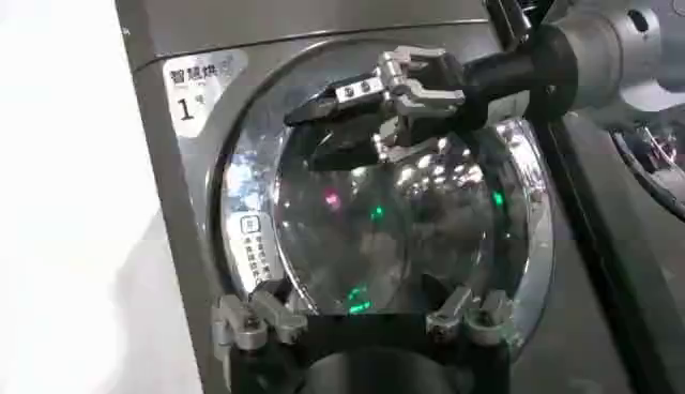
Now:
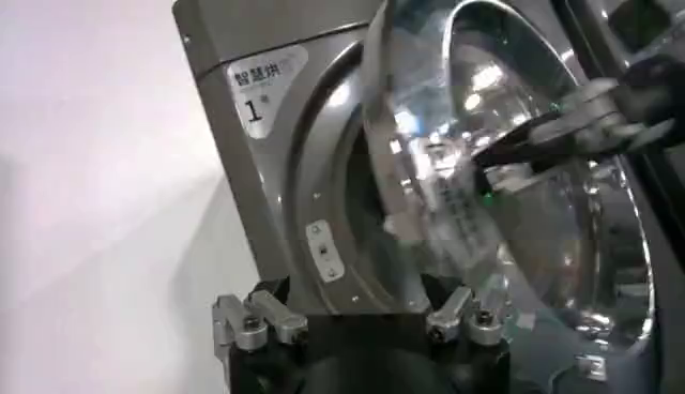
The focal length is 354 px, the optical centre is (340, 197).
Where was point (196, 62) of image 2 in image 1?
[133, 55]
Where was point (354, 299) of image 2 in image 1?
hidden
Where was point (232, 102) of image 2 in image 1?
[166, 98]
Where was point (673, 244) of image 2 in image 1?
[586, 272]
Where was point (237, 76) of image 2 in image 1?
[172, 73]
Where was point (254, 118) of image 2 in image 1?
[185, 117]
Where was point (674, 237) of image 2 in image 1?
[588, 265]
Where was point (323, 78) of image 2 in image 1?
[261, 85]
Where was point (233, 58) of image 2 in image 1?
[171, 55]
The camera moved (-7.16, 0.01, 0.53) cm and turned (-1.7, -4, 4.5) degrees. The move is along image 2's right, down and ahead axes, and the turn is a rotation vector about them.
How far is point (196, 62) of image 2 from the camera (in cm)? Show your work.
In image 1: (133, 55)
Lens distortion: small
Corrected for the turn = (133, 55) rotated by (1.7, 4, -4.5) degrees = (152, 64)
Shift in x = 152 - 196 = -44 px
Pixels from centre = 152 - 340 = -188 px
Depth = (focal length * move right - pixels from centre * move ahead) / shift = (354 * (-7.16) - (-188) * 0.53) / (-44) = (-2534.64 - (-99.64)) / (-44) = -2435 / (-44) = 55.3 cm
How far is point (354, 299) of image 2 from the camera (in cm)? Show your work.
In image 1: hidden, so can't triangulate
Depth by eye ~ 52.1 cm
